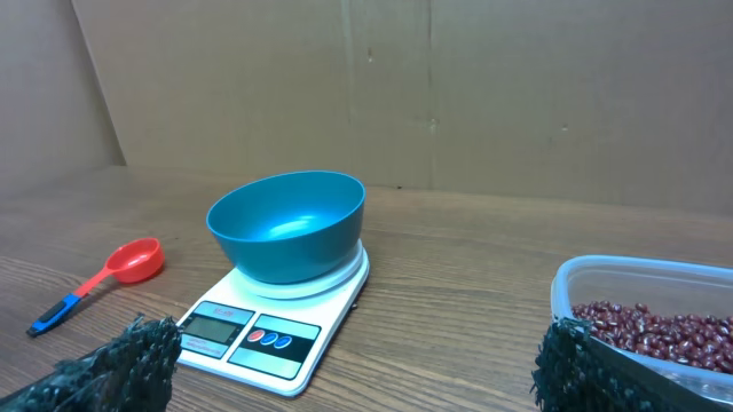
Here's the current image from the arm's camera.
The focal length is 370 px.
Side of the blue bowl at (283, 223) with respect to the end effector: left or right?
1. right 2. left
2. left
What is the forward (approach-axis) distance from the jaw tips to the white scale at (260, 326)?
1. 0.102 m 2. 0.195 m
2. 0.195 m
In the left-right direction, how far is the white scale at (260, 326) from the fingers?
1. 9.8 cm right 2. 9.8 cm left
2. 9.8 cm left
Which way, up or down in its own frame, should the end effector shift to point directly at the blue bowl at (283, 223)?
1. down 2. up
1. down
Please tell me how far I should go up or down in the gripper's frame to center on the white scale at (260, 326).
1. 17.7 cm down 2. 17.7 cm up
1. 17.7 cm down
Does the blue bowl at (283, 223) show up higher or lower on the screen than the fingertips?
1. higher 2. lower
1. higher
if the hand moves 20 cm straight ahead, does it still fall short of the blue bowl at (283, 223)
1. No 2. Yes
2. Yes
